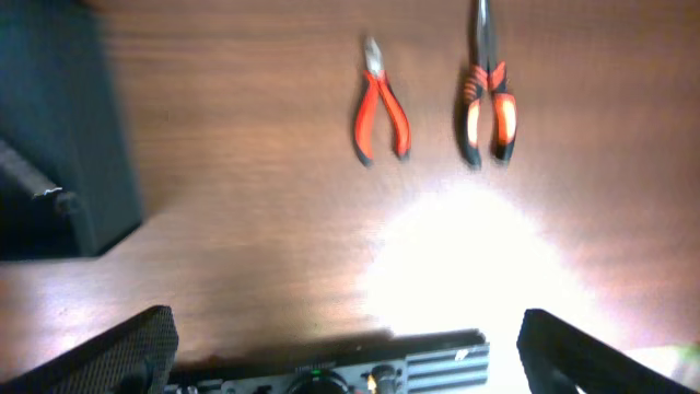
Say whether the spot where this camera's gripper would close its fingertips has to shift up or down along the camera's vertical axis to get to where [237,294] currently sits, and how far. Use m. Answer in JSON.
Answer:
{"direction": "down", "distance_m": 0.069}

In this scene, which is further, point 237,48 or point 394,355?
point 394,355

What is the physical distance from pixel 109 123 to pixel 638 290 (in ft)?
1.94

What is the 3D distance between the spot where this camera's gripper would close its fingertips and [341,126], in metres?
0.26

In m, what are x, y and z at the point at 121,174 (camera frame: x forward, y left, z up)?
(0.309, 0.197, 0.019)

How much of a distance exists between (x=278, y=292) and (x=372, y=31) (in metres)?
0.27

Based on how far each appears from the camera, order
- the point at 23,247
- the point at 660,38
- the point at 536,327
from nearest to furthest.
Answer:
the point at 536,327 < the point at 23,247 < the point at 660,38

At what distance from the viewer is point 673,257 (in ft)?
1.36

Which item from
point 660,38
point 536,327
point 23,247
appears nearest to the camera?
point 536,327

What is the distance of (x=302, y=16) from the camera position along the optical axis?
30.4cm

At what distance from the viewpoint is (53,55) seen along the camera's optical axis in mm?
237

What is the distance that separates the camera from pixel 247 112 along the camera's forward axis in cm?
32.1

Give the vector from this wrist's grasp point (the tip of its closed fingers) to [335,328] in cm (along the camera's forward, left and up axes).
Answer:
(29.8, 1.3, -11.3)

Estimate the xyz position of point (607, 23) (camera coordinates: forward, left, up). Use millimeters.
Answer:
(334, -248, 163)

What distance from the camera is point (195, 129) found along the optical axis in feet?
1.05

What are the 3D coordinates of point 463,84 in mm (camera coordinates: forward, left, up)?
(334, -110, 105)

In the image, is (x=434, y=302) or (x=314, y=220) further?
(x=434, y=302)

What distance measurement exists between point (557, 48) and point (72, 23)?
16.09 inches

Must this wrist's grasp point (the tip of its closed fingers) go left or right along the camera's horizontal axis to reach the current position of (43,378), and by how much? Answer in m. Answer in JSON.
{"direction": "left", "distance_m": 0.050}

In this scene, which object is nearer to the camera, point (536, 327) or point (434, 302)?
point (536, 327)

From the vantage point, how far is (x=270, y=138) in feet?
1.08

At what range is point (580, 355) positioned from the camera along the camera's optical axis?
0.232ft

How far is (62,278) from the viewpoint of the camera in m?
0.34

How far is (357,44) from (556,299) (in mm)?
363

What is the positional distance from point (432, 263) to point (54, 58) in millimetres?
365

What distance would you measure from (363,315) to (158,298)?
0.708ft

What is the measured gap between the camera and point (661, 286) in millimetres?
426
